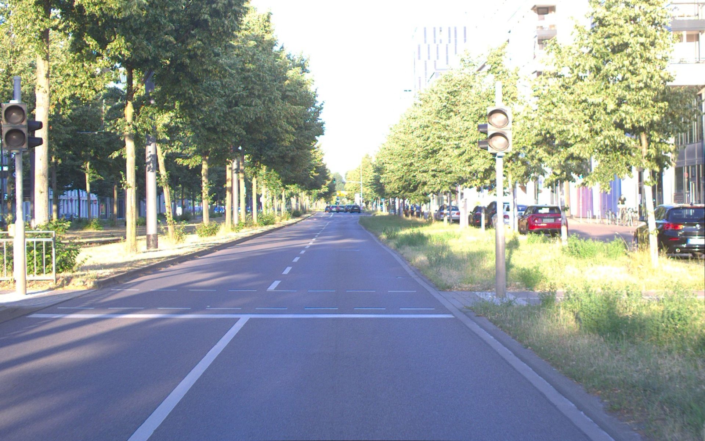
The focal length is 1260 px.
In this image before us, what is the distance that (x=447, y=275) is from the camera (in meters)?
25.6

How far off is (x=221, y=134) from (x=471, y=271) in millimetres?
27540

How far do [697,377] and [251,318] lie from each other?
8387mm

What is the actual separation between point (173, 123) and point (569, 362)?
32.7m

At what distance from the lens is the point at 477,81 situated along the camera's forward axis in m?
63.1

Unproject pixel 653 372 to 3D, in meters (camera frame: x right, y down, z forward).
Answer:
(2.53, 1.29, 10.49)

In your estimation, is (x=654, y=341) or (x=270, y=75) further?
(x=270, y=75)

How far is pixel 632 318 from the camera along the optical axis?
15.5 m

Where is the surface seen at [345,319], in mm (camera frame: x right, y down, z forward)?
(-66, 1384, 17036)

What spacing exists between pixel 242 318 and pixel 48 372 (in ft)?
18.7

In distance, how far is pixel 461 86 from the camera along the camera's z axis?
63.3 m

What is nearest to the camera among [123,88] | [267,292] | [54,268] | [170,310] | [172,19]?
[170,310]

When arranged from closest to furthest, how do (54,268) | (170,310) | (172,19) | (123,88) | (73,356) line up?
(73,356), (170,310), (54,268), (172,19), (123,88)

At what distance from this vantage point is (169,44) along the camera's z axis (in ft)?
106

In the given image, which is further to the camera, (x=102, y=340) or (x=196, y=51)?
(x=196, y=51)

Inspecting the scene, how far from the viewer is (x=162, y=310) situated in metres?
18.5

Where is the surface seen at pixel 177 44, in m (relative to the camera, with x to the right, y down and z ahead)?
(-4.46, -4.40, 32.55)

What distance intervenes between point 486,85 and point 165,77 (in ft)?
71.0

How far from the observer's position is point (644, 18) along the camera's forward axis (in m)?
24.5

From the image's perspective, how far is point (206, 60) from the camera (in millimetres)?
34055

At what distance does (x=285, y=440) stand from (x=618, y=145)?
660 inches

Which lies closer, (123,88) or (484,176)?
(123,88)

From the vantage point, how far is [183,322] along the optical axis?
53.8 feet
